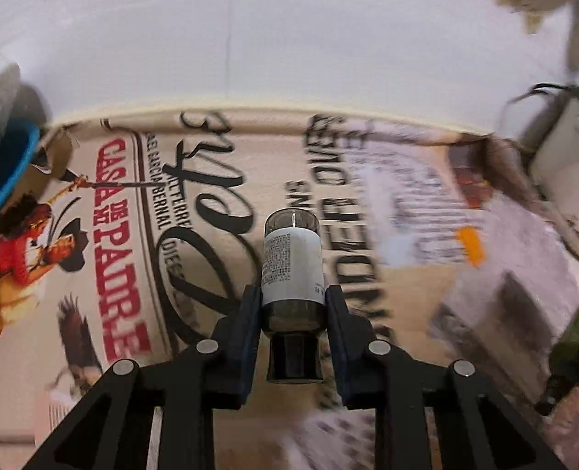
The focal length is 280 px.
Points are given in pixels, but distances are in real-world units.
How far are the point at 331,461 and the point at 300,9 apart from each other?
0.370m

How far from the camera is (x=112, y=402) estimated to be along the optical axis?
5.5 cm

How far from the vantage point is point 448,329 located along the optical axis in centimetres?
20.6

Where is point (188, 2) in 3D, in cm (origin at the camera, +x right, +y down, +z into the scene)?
(-9.6, -21.2, 18.2)

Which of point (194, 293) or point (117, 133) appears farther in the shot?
point (117, 133)

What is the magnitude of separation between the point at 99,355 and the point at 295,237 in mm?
167

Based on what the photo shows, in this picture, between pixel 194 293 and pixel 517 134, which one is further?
pixel 517 134

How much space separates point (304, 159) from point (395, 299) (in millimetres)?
175

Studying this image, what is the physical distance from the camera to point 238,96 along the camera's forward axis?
10.94 inches

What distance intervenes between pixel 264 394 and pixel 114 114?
12.19 inches

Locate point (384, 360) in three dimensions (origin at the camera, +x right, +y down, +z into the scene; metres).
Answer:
(0.028, 0.037, 0.074)

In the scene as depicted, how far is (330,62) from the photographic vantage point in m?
0.257

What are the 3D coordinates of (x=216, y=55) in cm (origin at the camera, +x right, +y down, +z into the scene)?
(-7.5, -17.8, 23.4)

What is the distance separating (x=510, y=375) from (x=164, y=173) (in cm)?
39.6

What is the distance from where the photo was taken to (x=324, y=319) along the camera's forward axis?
0.356 feet

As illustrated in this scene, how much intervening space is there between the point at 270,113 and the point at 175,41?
131mm

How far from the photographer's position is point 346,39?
0.236 m

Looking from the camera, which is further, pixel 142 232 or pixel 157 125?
pixel 157 125

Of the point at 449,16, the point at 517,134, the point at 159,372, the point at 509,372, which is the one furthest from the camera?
the point at 517,134

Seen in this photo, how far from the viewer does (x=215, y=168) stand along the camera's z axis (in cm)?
27.4

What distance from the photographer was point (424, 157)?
34.3cm

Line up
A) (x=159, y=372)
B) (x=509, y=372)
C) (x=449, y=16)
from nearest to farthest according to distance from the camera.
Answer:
(x=159, y=372) < (x=509, y=372) < (x=449, y=16)

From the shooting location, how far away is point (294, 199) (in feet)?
0.869
